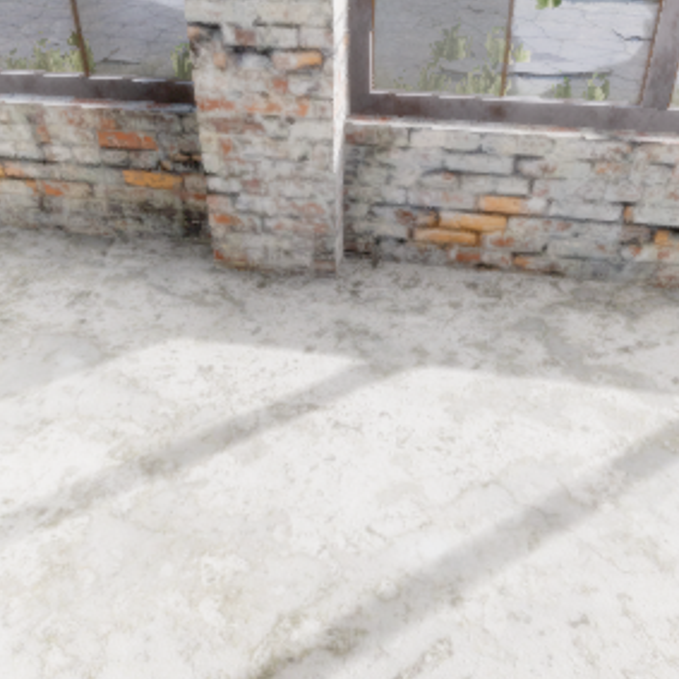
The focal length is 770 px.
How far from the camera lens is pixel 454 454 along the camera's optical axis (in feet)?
8.94

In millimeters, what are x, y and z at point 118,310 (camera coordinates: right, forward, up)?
(-991, 3427, 138)

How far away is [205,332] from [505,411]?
129 centimetres

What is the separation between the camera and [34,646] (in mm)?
2171

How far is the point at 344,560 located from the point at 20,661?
935mm

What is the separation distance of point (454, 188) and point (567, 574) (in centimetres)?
176

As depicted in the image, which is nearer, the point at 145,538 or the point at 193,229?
the point at 145,538

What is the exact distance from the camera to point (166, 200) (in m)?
3.76

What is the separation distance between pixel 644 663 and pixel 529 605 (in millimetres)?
319

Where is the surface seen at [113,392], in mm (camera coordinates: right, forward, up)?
(-878, 2996, -196)

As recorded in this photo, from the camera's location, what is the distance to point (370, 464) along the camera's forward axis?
2.69 m

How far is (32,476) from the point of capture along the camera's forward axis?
8.72 feet

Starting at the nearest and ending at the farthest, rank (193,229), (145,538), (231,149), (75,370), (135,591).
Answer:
1. (135,591)
2. (145,538)
3. (75,370)
4. (231,149)
5. (193,229)

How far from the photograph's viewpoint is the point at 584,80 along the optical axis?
9.28 metres

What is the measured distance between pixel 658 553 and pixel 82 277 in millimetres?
2700

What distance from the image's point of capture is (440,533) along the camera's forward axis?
2.46m

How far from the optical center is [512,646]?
2.17 metres

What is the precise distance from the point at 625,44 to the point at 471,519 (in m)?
9.86

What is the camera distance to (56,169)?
377cm

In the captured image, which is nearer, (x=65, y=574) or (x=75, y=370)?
(x=65, y=574)

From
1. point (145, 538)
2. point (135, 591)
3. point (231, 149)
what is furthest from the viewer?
point (231, 149)

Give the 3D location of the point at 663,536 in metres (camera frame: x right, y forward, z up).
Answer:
(1.00, 2.45, -0.60)

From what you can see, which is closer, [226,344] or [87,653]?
[87,653]
